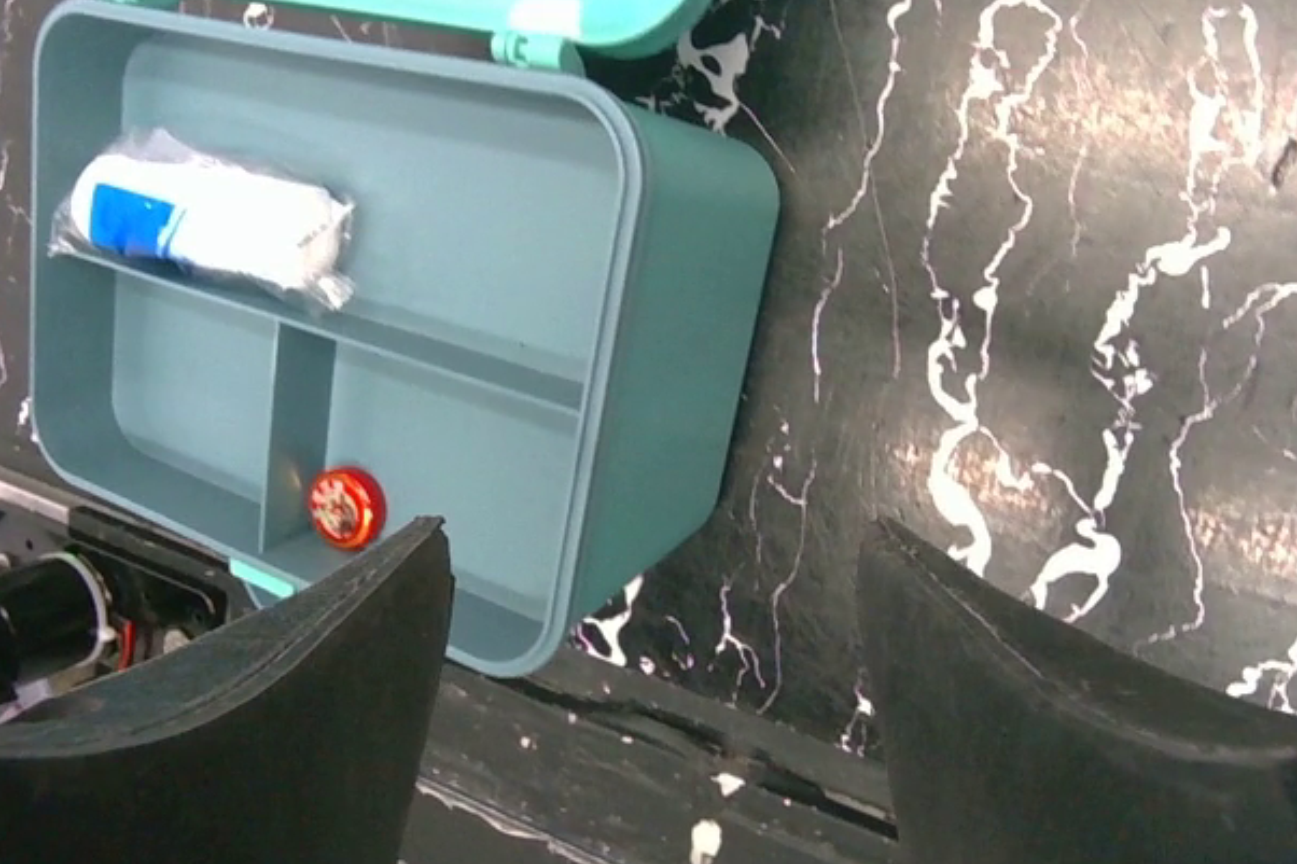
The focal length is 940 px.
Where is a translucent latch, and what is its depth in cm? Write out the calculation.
Pixel: (524, 50)
Endpoints: (491, 45), (578, 57)
Apparent size = sqrt((578 - 491)^2 + (57 - 45)^2) = 88 px
Physical size: about 2.1 cm
Distance = focal length * physical size / apparent size = 940 * 2.1 / 88 = 22.4 cm
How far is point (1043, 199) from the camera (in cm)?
29.5
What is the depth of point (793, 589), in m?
0.353
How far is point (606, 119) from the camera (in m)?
0.211
